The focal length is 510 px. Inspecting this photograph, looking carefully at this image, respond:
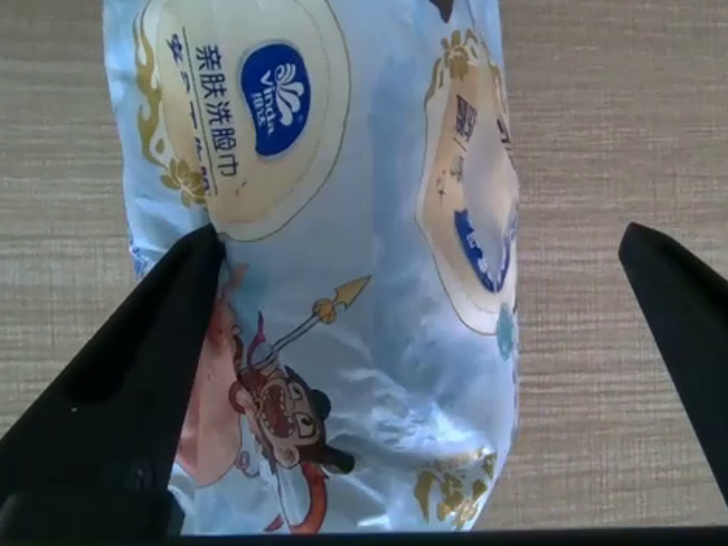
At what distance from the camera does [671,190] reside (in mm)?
205

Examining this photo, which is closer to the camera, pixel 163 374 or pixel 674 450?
pixel 163 374

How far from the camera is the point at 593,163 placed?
0.20 meters

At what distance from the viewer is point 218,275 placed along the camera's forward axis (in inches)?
4.24

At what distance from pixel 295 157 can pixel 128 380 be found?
0.05 m

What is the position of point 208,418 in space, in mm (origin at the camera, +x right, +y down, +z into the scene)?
(-34, 32, 111)

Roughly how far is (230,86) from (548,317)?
0.16 meters

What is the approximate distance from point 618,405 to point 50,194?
24.3 centimetres

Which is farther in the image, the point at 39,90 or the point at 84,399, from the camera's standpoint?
the point at 39,90

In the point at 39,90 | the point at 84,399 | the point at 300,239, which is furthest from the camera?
the point at 39,90

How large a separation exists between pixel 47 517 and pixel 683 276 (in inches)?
4.39

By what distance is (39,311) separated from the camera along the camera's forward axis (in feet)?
0.66

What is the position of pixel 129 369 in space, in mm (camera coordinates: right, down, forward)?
(-37, 15, 81)

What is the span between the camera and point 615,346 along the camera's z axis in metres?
0.20

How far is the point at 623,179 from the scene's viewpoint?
20.4 centimetres

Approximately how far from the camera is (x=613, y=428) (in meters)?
0.20

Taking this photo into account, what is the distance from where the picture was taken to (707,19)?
20.4cm

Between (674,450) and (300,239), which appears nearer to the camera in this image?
(300,239)

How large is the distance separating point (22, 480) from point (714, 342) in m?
0.11

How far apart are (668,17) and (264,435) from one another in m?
0.23

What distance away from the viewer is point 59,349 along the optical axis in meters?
0.20

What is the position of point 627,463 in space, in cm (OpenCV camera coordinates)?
(11.0, 7.9, 20.6)

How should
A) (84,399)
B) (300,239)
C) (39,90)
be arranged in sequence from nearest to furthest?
1. (84,399)
2. (300,239)
3. (39,90)
